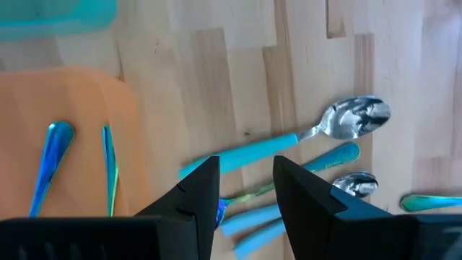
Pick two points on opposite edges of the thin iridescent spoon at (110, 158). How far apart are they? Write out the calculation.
Physical size ≈ 7.7 cm
Edge pixels: (108, 125), (114, 207)
Apparent size = √((114 − 108)² + (207 − 125)²) = 82 px
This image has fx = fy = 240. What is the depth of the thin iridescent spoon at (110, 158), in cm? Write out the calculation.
Depth = focal length × physical size ÷ apparent size = 240 × 7.7 ÷ 82 = 22.5 cm
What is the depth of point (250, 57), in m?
0.200
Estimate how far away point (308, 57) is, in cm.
20.4
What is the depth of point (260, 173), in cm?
22.6
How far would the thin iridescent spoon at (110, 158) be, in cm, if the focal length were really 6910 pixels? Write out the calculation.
Depth = focal length × physical size ÷ apparent size = 6910 × 7.7 ÷ 82 = 648.9 cm
